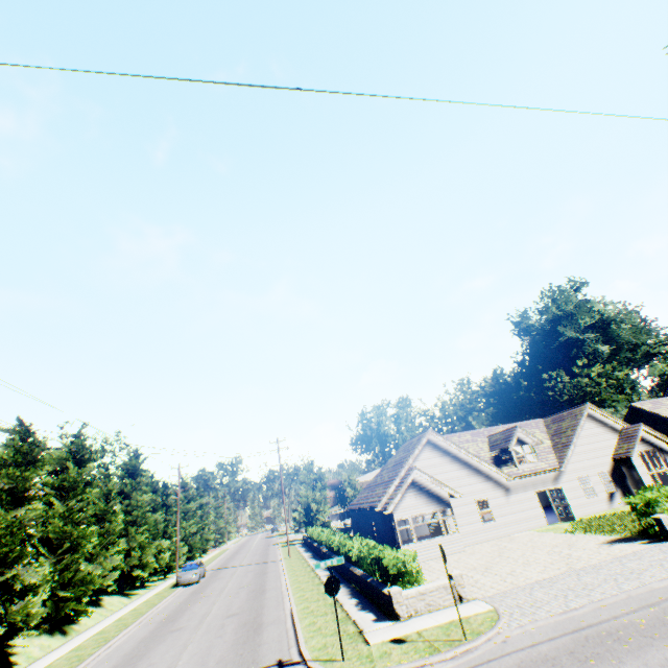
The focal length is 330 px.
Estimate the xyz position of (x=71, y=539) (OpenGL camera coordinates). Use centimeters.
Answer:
(-1626, -1270, -2069)

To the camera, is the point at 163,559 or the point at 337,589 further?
the point at 163,559

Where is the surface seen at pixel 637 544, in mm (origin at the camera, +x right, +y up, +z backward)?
(13851, -9608, -15258)

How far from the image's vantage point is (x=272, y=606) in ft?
56.9

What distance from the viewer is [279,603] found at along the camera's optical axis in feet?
58.1

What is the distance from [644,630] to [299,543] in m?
46.2

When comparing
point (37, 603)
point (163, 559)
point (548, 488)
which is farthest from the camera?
point (163, 559)

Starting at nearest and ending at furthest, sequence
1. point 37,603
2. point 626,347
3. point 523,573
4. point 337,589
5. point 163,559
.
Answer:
point 337,589 < point 523,573 < point 37,603 < point 163,559 < point 626,347

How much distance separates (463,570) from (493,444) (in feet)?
45.3

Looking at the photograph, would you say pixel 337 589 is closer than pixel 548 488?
Yes

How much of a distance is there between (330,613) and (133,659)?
8289 millimetres

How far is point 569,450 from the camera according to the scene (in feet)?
86.5

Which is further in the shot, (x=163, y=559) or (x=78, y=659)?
(x=163, y=559)

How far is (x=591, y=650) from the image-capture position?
25.7 feet

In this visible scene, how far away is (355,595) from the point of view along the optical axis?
52.3 feet

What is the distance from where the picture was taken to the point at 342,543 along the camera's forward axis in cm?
2209

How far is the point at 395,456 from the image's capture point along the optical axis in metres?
29.0

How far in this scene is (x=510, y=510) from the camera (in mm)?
23953

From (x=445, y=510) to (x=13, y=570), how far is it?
24062 millimetres

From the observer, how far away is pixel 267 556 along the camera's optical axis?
39469 millimetres

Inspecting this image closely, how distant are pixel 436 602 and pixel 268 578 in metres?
18.1

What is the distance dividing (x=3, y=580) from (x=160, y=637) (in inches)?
304

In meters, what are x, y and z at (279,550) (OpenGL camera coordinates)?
(-7.19, -28.43, -43.84)
